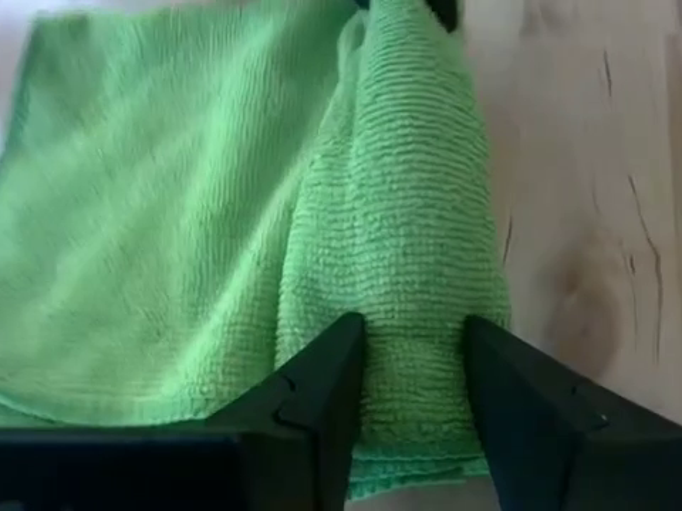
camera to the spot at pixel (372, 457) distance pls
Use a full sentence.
In camera coordinates, the spot at pixel (372, 457) has a depth of 10 cm.
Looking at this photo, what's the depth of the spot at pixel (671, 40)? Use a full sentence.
The distance from the camera to the spot at pixel (671, 40) comes out to 15 cm.
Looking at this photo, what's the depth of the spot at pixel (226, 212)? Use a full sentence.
In this image, the depth of the spot at pixel (226, 212) is roughly 14 cm.
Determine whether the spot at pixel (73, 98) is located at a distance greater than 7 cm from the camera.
Yes
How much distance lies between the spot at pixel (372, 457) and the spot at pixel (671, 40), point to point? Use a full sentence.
As the crow flies, the spot at pixel (372, 457) to the spot at pixel (671, 40) is 17 cm.
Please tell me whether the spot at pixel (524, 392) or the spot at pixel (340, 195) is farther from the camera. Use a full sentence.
Of the spot at pixel (524, 392) and the spot at pixel (340, 195), the camera is farther from the spot at pixel (340, 195).
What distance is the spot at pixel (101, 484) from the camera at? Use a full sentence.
From where the picture was taken, the spot at pixel (101, 484) is about 4 cm away.
